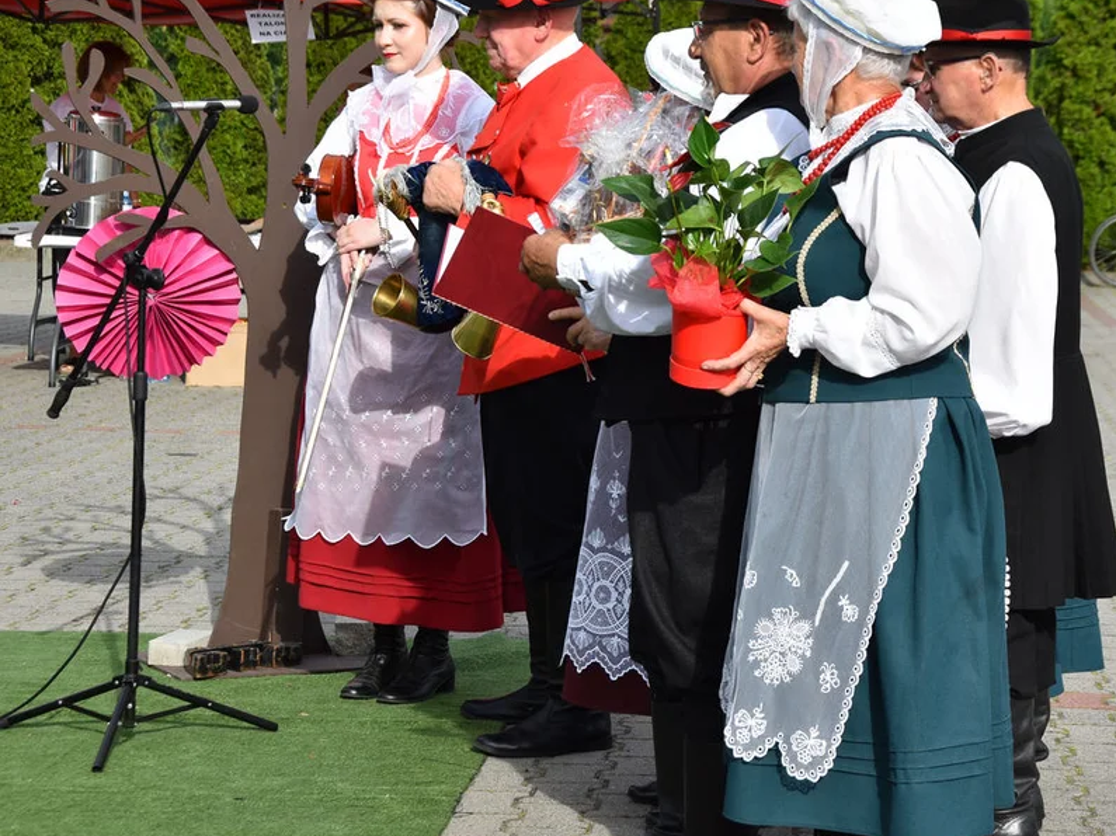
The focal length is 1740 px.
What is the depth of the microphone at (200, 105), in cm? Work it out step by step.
Edges: (156, 105), (258, 104)
Real span parallel to the image plane ≈ 25.9 cm
Apparent span = √((258 − 156)² + (105 − 104)²) = 102 px
Distance from the camera = focal length × real span ÷ apparent span = 1740 × 25.9 ÷ 102 = 441.8 cm
